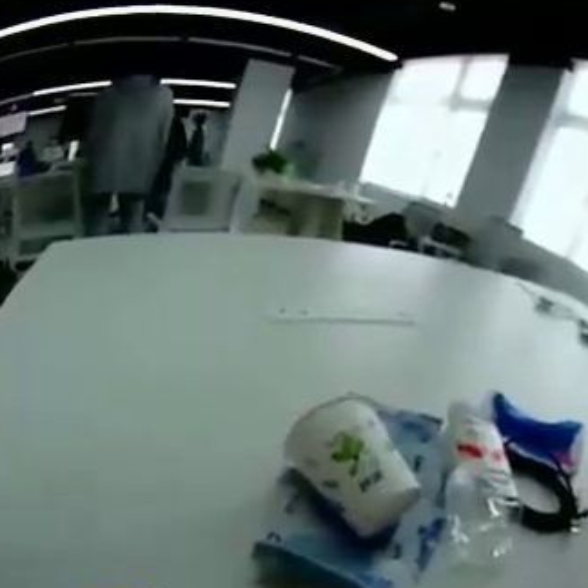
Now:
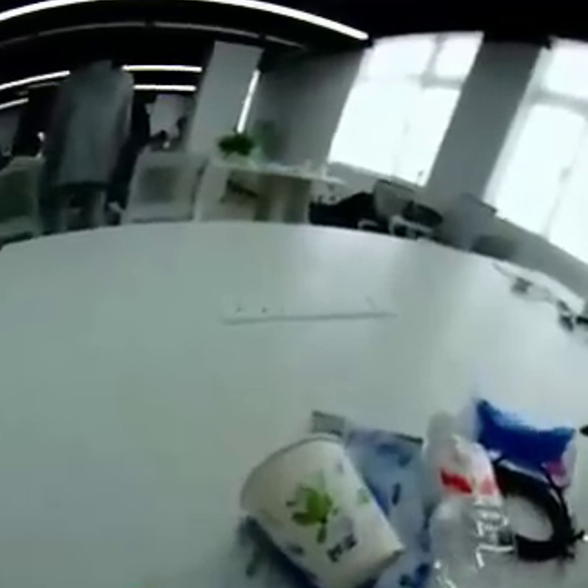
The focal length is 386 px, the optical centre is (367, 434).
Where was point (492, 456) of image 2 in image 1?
[504, 438]
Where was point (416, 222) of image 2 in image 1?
[445, 243]
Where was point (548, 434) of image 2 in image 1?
[557, 426]
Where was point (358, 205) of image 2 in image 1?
[389, 226]
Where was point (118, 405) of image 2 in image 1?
[174, 379]
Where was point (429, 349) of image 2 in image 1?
[452, 353]
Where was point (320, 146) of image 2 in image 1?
[352, 166]
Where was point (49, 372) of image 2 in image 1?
[108, 350]
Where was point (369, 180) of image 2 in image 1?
[400, 201]
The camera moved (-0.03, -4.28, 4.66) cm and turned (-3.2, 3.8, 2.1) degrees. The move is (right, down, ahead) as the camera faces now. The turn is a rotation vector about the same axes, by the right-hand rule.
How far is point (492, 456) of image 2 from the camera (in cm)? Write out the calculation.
Same point in image 1: (504, 438)
Lens distortion: too large to triangulate
Estimated depth ≈ 38.8 cm
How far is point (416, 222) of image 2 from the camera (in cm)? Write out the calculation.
Same point in image 1: (445, 243)
Lens distortion: too large to triangulate
Estimated depth ≈ 241.1 cm
